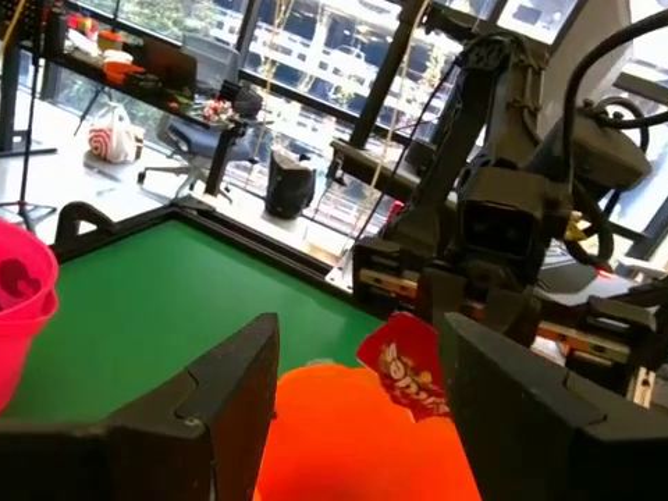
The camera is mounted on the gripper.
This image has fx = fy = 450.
Measure how far the bucket at pixel (356, 432) and the held packet at pixel (408, 365) are from each other. Round it.
13 centimetres
The held packet at pixel (408, 365) is how far from the camera? Round it.
22 centimetres
The spot at (255, 215) is how far from the spot at (519, 366)? Round it.
310 centimetres
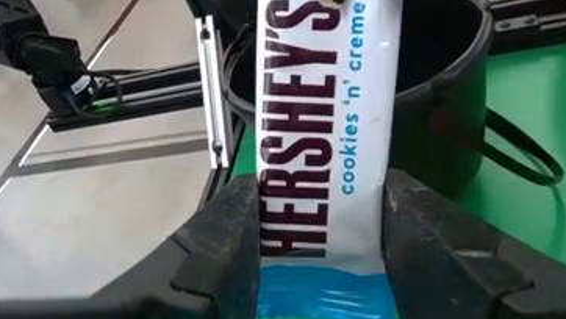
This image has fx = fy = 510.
Measure how far the spot at (7, 163) and the white-and-blue candy bar at pixel (316, 55) are from each other. Round it.
259 centimetres
The spot at (497, 218) is how far from the camera? Round it.
35 centimetres
The spot at (133, 224) is how far from the spot at (307, 149)? Round it.
174 centimetres
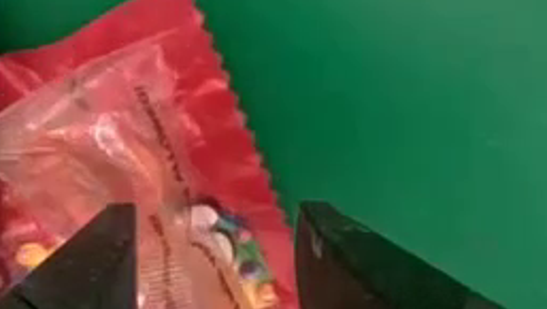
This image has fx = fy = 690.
Measure how far the spot at (379, 212) and the red packet at pixel (218, 131) are from each other. Round it.
4 centimetres
The spot at (379, 212) is how far from the camera? Round it.
14 centimetres
The spot at (218, 109) is how far from the spot at (477, 271)? Round it.
6 centimetres
